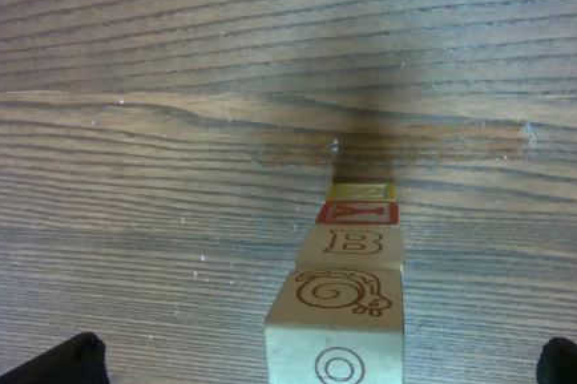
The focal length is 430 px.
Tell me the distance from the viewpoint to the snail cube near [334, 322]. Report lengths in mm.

90 millimeters

